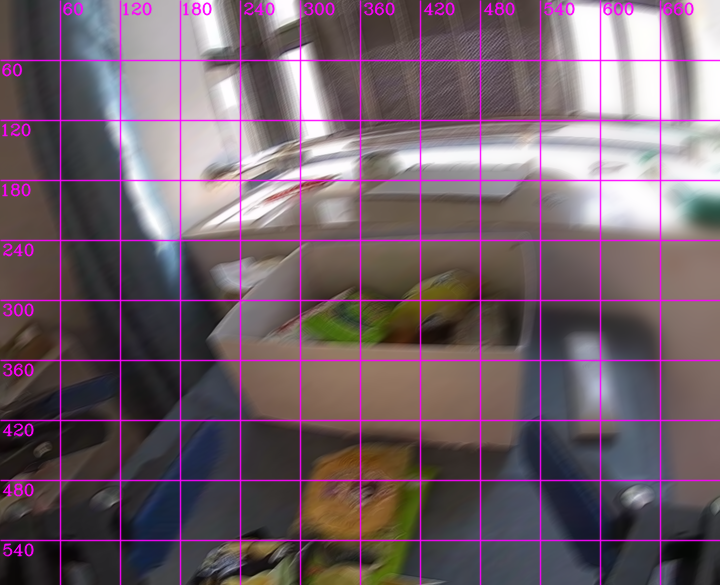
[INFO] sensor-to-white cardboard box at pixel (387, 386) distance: 29 cm
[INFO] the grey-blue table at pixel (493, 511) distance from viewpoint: 24 cm
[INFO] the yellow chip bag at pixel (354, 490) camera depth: 25 cm
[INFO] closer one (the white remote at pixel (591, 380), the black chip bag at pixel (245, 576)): the black chip bag
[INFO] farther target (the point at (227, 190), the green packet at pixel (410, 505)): the point at (227, 190)
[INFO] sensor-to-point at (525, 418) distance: 31 cm
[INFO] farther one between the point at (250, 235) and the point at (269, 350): the point at (250, 235)
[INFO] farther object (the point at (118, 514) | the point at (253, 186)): the point at (253, 186)
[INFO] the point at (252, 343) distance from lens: 32 cm
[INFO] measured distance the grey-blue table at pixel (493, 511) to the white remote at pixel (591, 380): 16 cm
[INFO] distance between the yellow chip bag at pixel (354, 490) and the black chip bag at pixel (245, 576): 11 cm
